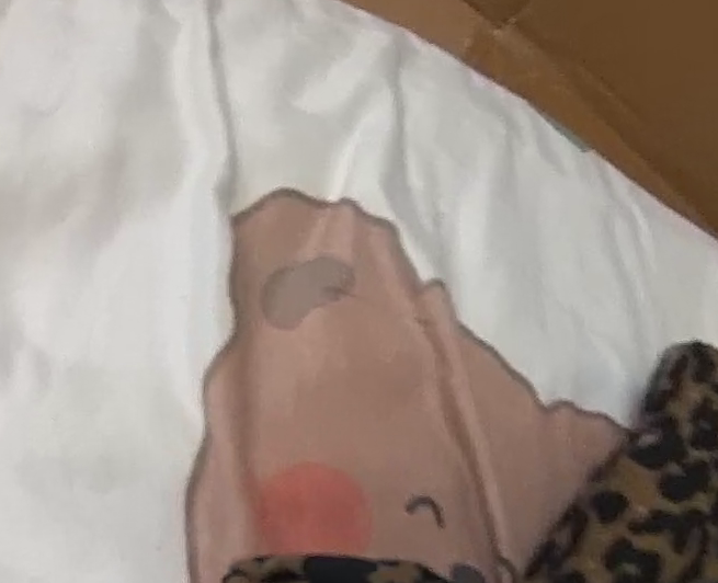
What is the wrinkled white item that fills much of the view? A piece of white fabric
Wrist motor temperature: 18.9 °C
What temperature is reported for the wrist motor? 18.9 °C
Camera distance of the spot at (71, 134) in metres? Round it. 0.22 meters
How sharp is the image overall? Somewhat soft and blurry
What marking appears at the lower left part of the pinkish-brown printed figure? There is a round, reddish-pink spot resembling a blushing cheek.
